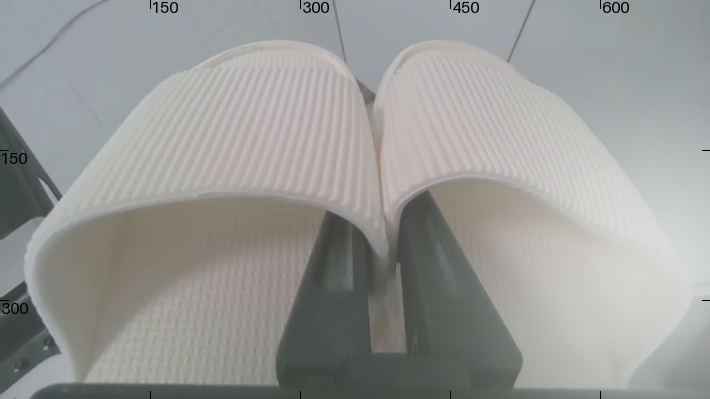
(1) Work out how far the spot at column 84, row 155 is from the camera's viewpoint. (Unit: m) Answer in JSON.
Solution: {"value_m": 0.838}
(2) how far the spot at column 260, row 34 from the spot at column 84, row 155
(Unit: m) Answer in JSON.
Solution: {"value_m": 0.495}
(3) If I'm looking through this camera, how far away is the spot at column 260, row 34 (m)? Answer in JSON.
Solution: {"value_m": 0.828}
